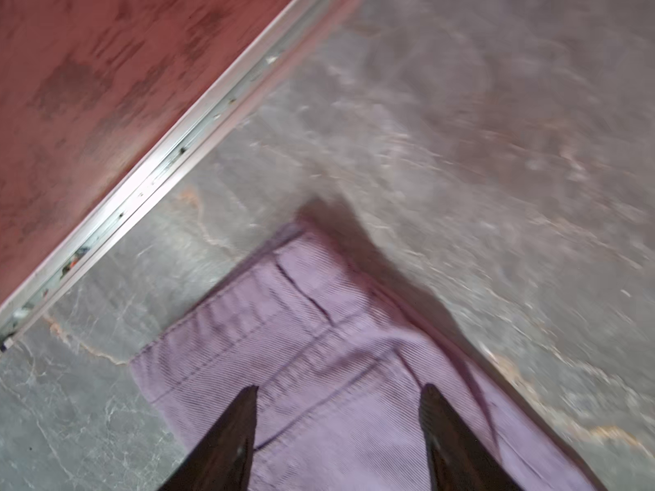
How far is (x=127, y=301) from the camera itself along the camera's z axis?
8.36 inches

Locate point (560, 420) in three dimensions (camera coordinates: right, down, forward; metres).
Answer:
(0.158, 0.111, 0.180)

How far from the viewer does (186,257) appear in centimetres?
20.2

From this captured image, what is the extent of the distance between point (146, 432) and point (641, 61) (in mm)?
408

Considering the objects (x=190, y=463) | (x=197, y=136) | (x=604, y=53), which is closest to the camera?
(x=190, y=463)

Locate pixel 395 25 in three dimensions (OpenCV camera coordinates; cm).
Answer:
(4.2, -12.4, 16.4)

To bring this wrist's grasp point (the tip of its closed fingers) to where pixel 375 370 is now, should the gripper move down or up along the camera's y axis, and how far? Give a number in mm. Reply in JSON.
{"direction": "down", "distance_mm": 24}

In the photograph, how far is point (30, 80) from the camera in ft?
0.471

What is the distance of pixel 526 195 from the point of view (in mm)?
166

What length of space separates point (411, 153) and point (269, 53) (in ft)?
0.483

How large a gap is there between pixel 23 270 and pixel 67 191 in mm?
109

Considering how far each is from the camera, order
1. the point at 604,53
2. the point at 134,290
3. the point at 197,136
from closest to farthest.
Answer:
the point at 604,53 → the point at 134,290 → the point at 197,136

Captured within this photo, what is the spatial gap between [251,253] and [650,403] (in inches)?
11.07

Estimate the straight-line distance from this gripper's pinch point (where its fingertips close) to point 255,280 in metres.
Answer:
0.101

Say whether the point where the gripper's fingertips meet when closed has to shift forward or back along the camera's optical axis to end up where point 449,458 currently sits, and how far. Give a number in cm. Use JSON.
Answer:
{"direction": "back", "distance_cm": 2.5}

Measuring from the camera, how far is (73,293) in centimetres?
21.8

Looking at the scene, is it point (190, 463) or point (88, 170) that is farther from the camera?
point (88, 170)

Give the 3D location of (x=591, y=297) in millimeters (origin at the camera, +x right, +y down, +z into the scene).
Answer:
(168, 31, 168)

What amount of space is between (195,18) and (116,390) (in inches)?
10.18

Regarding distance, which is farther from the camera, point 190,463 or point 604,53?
point 604,53

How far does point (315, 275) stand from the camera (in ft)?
0.565

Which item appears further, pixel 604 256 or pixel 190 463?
pixel 604 256

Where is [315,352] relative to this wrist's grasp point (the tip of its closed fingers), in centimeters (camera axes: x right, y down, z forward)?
(-1.2, 1.5, 8.4)

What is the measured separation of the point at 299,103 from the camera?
0.582ft

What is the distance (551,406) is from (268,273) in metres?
0.207

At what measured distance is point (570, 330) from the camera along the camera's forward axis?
0.172 metres

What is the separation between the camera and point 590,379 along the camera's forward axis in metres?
0.174
